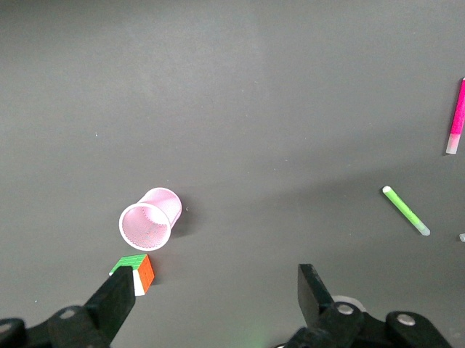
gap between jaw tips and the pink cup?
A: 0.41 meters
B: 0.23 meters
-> A
